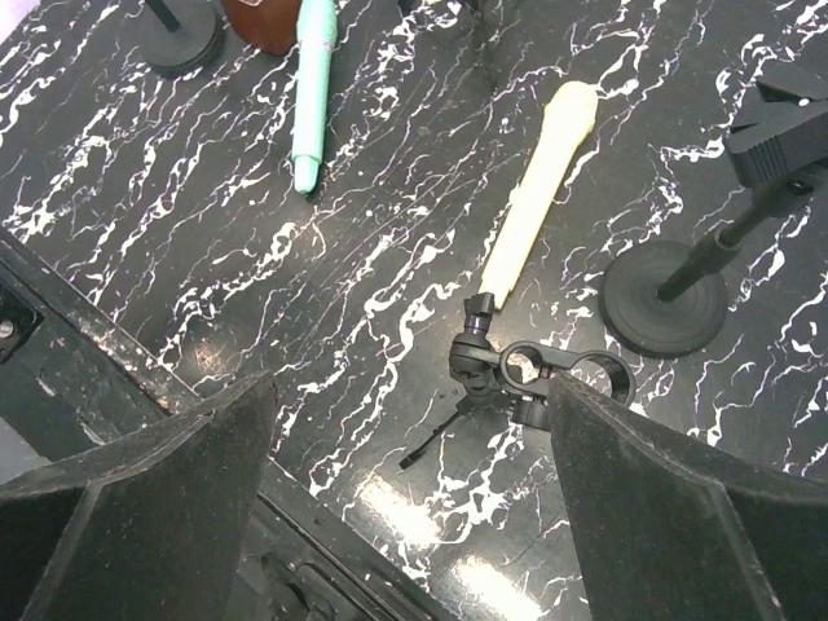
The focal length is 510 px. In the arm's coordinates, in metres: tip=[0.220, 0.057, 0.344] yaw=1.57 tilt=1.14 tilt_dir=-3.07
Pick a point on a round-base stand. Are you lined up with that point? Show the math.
Round-base stand: at (656, 329)
Going straight down, the gripper lands at: (471, 432)
Gap right in the image ≈ 0.166 m
Gap up in the image ≈ 0.086 m
Image right, in the arm's axes = (cos(yaw), sin(yaw)) = (cos(1.57), sin(1.57)) = (0.001, 1.000)
Image up, in the arm's axes = (-sin(yaw), cos(yaw)) = (-1.000, 0.001)
Move = gap right × image right + gap up × image up = 0.166 × (0.001, 1.000) + 0.086 × (-1.000, 0.001) = (-0.086, 0.166) m
Target = tip + move = (0.220, 0.057) + (-0.086, 0.166) = (0.134, 0.223) m
Distance to move = √((-0.086)² + 0.166²) = 0.187 m
Lined up (within 0.02 m)? 0.187 ≥ 0.02, so no
